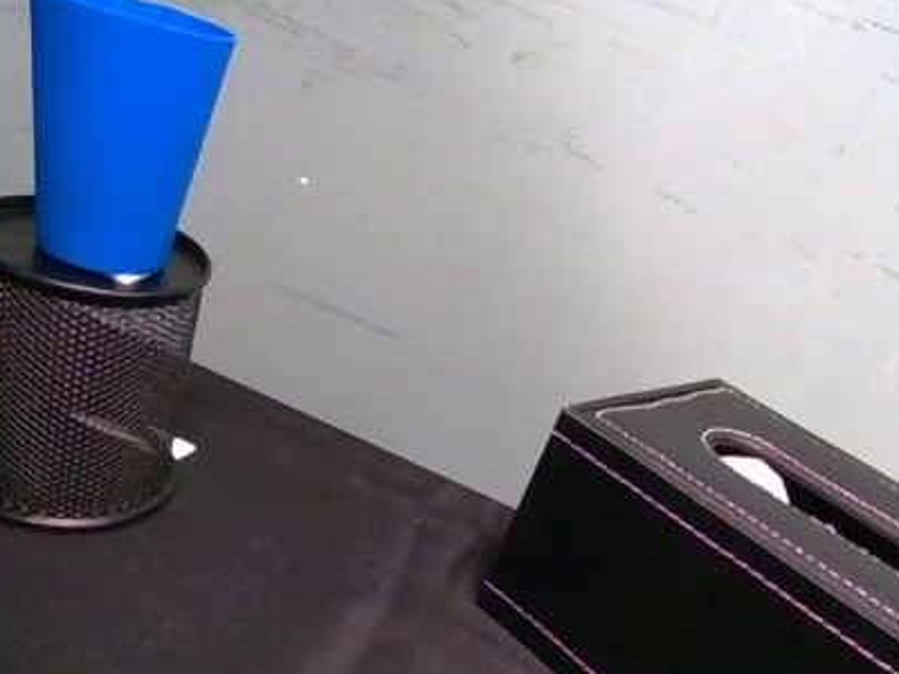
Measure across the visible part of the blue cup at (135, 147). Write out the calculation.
Actual size ≈ 5.1 cm
Opposite edges: (33, 118), (197, 165)
Size in pixels = sqrt((197 - 33)^2 + (165 - 118)^2) = 171 px
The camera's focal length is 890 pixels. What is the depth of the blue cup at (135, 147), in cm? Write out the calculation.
Depth = focal length * actual size / size in pixels = 890 * 5.1 / 171 = 26.5 cm
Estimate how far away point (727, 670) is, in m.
0.29
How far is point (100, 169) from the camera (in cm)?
27.4
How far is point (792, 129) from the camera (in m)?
0.56
